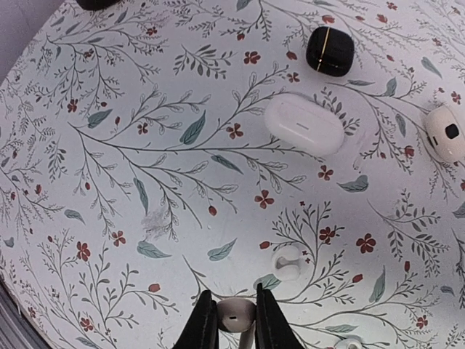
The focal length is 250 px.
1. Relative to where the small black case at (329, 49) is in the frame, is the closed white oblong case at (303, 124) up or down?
Down.
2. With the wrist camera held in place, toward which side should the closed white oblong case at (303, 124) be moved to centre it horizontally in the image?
Left.
